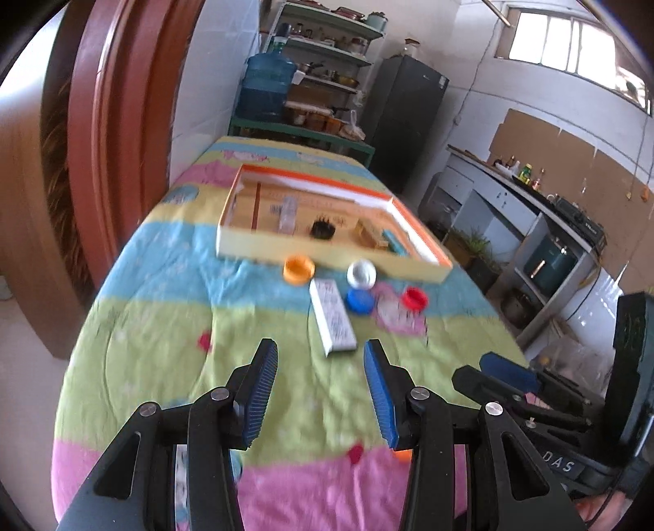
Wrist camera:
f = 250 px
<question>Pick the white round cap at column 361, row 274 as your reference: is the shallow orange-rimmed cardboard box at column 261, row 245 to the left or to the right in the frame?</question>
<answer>Left.</answer>
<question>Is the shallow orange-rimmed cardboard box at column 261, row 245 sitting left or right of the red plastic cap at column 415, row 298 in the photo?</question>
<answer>Left.</answer>
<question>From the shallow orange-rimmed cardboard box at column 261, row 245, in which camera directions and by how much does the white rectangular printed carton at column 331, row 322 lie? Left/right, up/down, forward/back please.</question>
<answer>Right by 2.7 in, down by 2.8 in and back by 1.3 in.</answer>
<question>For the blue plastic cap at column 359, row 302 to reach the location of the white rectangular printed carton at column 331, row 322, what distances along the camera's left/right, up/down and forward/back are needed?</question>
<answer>Left by 1.1 in, down by 0.6 in and back by 1.1 in.</answer>
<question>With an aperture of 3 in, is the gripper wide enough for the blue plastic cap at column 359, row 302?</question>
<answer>Yes.</answer>
